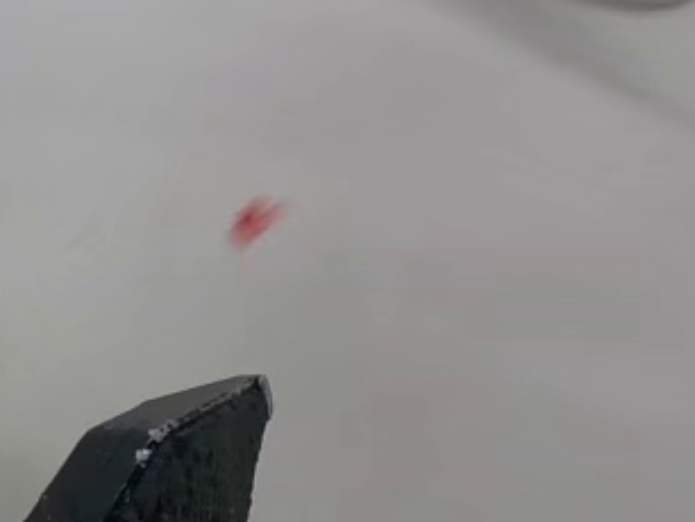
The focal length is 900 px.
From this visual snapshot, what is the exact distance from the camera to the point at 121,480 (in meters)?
0.070

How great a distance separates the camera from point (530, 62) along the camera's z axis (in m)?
0.277

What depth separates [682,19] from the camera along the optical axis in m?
0.297

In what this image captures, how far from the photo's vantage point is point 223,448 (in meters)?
0.090

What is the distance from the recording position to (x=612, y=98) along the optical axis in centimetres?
27.0

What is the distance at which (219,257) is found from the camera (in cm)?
22.6

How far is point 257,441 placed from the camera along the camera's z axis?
0.102m

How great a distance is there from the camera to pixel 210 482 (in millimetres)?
85

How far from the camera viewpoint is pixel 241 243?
9.01 inches
